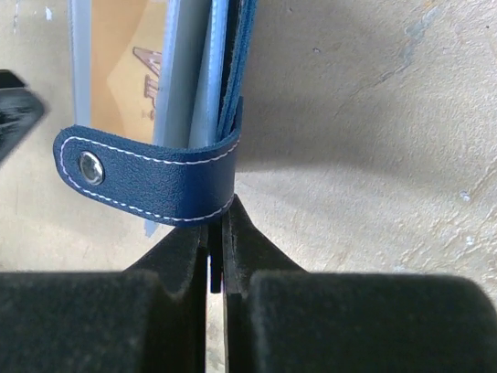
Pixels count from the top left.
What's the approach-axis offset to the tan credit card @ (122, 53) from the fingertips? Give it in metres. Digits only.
0.057
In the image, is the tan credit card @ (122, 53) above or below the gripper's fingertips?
above
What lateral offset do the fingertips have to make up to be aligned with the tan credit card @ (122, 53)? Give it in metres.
left by 0.039
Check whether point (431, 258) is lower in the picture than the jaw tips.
yes
